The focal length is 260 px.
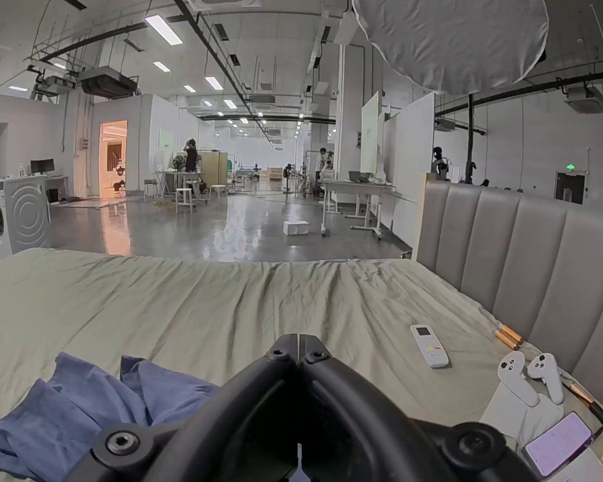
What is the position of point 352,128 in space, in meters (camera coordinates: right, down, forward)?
(1.163, -2.577, 5.415)

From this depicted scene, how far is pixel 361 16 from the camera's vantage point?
0.822 meters

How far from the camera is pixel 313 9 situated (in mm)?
4290

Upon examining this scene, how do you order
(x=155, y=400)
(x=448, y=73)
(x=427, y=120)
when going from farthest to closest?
(x=427, y=120) → (x=448, y=73) → (x=155, y=400)

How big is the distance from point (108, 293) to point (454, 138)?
9.796 m

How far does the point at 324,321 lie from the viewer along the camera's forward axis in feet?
1.993

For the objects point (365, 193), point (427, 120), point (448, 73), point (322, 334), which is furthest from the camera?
point (365, 193)

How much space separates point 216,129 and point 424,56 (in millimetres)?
7002

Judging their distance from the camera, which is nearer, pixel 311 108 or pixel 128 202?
pixel 128 202

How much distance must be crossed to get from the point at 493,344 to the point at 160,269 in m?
1.050

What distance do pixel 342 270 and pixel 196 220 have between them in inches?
140.29

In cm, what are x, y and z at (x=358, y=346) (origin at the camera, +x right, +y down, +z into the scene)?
(12.2, 22.8, 51.6)

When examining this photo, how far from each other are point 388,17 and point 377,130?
10.006ft

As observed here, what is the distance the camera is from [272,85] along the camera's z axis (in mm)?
6872

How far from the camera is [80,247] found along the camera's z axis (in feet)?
7.662

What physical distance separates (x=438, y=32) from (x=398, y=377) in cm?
120.0

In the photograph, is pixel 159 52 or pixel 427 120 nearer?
pixel 427 120

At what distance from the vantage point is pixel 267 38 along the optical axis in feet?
17.443

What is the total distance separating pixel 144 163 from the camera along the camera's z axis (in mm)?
5817

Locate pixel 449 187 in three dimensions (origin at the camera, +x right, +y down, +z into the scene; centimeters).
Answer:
(54.1, -19.1, 82.2)

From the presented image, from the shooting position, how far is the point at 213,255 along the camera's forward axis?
2.523 metres

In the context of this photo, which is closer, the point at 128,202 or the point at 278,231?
the point at 278,231

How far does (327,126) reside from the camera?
668.3 centimetres
